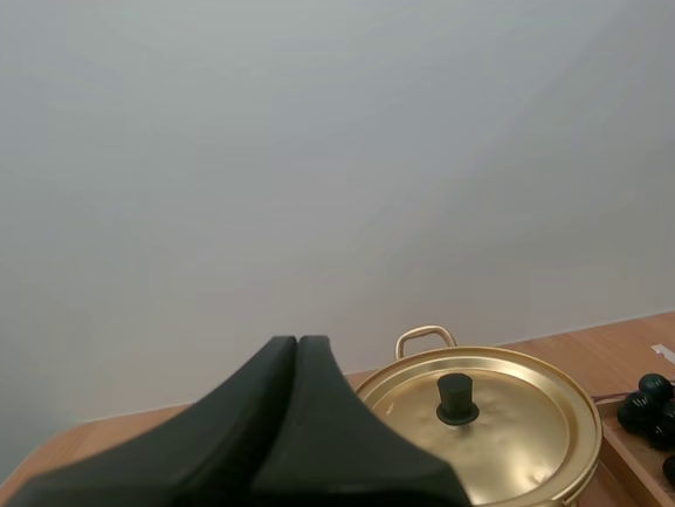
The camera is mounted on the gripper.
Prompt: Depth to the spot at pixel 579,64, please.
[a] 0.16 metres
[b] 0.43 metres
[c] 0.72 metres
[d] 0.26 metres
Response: b

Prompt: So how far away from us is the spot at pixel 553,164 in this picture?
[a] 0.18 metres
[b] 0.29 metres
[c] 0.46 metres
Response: c

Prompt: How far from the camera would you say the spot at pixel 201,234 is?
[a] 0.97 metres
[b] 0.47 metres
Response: b

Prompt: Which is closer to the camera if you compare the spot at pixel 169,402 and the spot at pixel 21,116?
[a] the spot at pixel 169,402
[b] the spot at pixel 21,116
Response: b

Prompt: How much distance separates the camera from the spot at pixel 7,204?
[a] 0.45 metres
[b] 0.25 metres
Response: a

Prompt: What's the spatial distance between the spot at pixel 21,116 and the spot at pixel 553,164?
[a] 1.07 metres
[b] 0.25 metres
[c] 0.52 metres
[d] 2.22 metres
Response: c

